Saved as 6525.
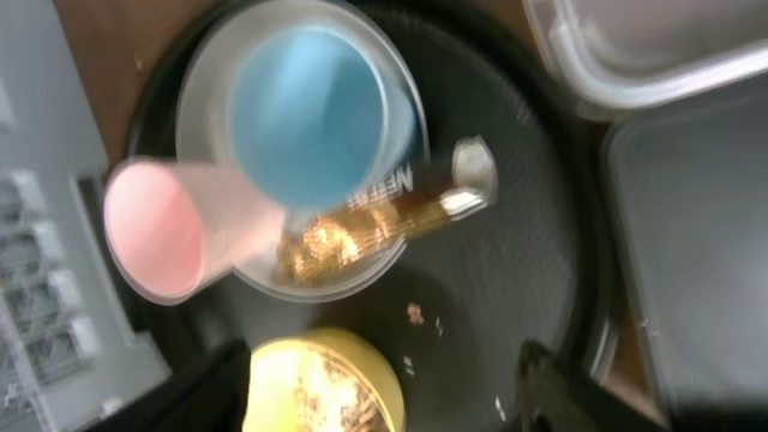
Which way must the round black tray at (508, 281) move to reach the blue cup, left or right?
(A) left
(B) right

A

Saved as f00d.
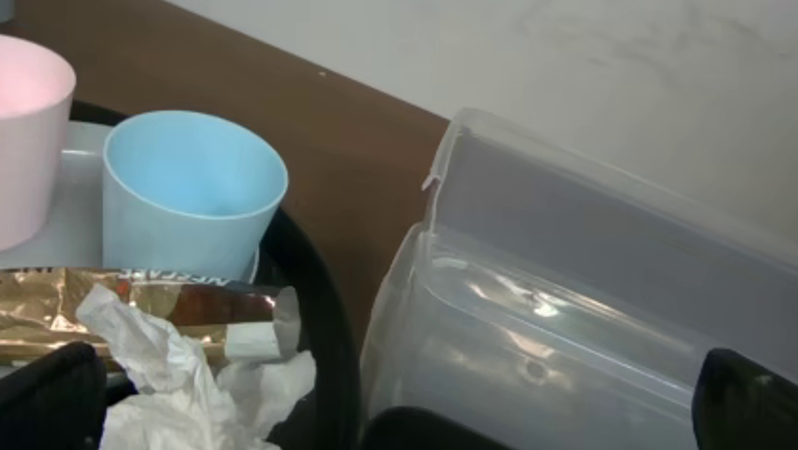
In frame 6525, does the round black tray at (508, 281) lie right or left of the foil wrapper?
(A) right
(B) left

A

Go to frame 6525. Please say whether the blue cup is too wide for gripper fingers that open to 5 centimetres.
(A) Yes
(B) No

A

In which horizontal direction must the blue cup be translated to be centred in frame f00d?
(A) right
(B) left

A

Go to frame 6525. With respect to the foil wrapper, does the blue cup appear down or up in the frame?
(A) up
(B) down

A

